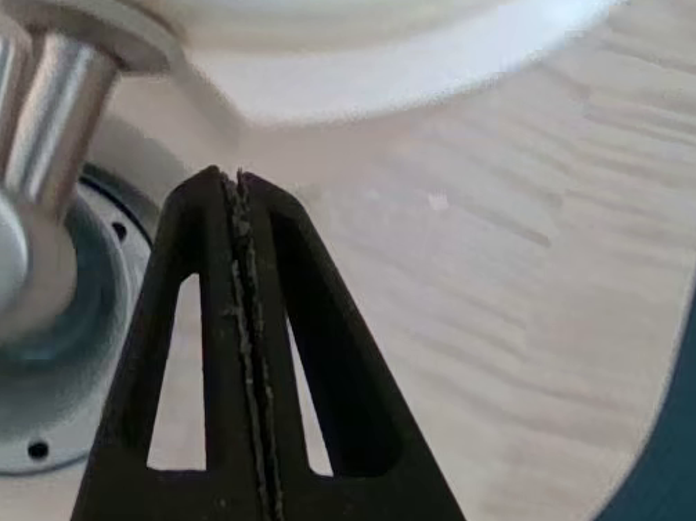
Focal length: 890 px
For point [569, 500] versus point [543, 20], the deeper object is point [569, 500].
The camera depth at point [371, 188] is 0.413 m.
The estimated depth of point [518, 108] from the camera is 0.433 m.
As the crow flies, point [518, 108] to point [569, 500] is 0.178 m.
From where the picture was taken, point [465, 246] is about 0.424 m away.
